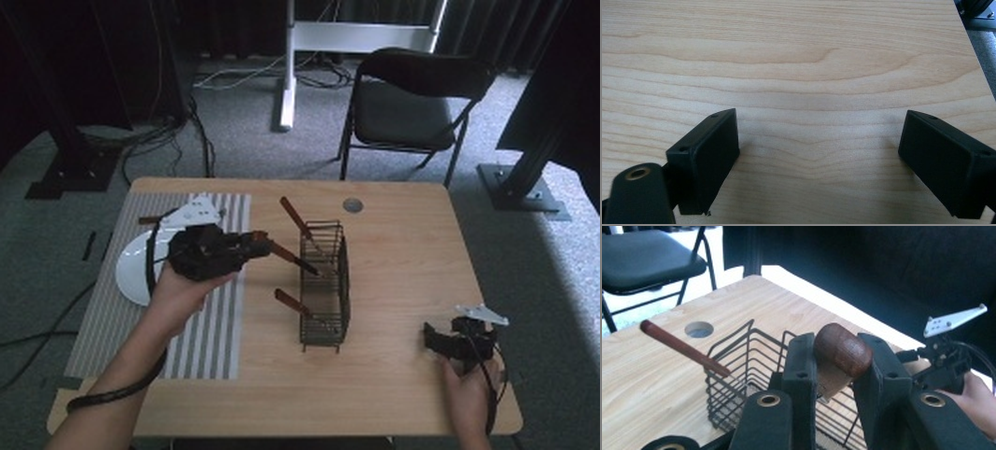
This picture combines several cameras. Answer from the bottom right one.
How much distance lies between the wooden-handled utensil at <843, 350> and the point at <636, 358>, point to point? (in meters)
0.433 meters
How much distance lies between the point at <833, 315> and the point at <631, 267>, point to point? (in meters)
0.739 meters
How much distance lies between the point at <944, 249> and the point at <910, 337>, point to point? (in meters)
0.450 meters
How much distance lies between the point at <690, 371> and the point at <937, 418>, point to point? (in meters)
0.417 meters
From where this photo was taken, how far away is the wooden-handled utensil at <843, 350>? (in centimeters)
8.8 centimeters
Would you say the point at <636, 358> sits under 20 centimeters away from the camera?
no
